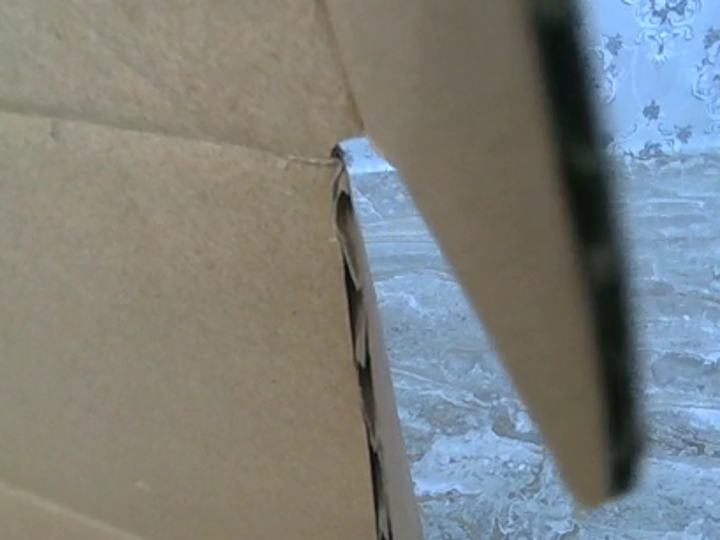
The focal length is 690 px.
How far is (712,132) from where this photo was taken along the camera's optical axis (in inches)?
18.14

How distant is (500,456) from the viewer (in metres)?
0.28

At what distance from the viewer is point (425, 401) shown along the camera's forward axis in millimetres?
303

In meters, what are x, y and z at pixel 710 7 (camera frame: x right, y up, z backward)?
(0.210, 0.157, -0.412)

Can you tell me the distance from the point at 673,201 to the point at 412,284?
0.548 ft

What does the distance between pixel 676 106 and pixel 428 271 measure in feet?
0.71

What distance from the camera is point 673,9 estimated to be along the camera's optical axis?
414 millimetres

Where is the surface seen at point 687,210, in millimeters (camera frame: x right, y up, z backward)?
(190, 35, -392)

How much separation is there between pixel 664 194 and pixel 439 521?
256mm

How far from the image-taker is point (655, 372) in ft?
0.99

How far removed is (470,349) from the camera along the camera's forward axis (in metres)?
0.33

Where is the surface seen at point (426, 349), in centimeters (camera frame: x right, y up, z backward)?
(3.2, -3.8, -32.8)

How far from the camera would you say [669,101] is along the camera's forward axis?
44.9 cm

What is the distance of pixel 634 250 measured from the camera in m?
0.37

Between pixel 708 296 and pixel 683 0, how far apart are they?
191 mm

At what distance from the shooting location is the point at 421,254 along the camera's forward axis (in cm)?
38.7
